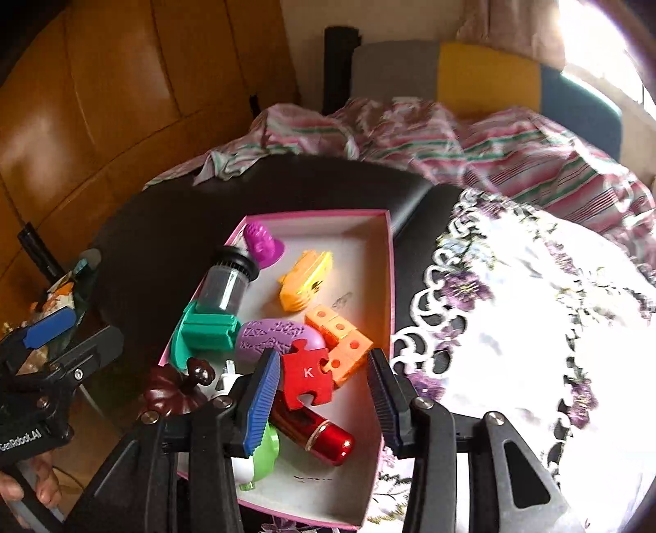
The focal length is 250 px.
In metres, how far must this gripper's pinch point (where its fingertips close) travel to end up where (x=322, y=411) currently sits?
0.071

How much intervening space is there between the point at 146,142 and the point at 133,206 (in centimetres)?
33.7

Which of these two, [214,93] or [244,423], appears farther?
[214,93]

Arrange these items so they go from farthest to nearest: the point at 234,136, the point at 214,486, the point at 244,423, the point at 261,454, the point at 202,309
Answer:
1. the point at 234,136
2. the point at 202,309
3. the point at 261,454
4. the point at 244,423
5. the point at 214,486

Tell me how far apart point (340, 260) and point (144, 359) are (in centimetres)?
25.7

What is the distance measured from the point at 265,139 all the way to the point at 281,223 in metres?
0.442

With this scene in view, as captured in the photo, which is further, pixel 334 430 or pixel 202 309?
pixel 202 309

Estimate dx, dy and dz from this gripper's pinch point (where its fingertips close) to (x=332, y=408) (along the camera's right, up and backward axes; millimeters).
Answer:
(6, -54, -43)

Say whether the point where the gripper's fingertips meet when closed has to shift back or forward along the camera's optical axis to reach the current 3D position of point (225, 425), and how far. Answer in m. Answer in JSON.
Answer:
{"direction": "back", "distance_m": 0.063}

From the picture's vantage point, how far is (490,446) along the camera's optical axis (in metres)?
0.051

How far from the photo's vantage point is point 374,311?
223 millimetres

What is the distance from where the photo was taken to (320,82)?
107.4 cm

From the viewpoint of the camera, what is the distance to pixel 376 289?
240 mm

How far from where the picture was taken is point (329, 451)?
131 millimetres

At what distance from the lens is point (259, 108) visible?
1.021 meters

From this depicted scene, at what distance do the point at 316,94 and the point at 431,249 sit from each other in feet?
4.548

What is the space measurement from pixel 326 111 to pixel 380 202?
954mm

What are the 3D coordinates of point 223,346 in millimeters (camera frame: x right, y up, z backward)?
(-84, -51, -198)

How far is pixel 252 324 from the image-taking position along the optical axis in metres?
0.203

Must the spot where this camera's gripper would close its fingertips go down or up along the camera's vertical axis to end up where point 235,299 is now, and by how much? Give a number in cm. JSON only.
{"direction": "up", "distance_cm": 2.4}

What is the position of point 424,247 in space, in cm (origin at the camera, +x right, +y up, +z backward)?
(11.9, 4.5, -27.4)

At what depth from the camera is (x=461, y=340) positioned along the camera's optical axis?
0.636ft

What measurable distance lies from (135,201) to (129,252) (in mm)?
386

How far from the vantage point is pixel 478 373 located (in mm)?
172

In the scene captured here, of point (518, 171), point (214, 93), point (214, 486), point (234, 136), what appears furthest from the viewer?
point (234, 136)

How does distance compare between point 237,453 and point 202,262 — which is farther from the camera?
point 202,262

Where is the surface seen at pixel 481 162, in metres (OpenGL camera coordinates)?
(0.388, 0.303, -0.470)
